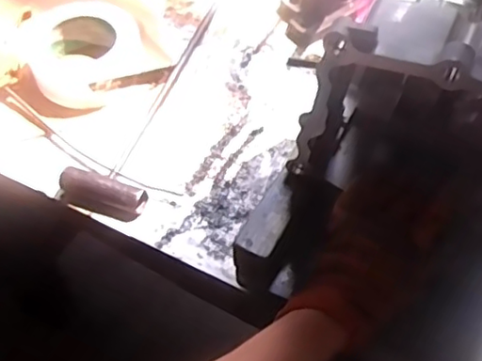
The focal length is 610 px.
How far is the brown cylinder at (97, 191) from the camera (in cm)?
58.6
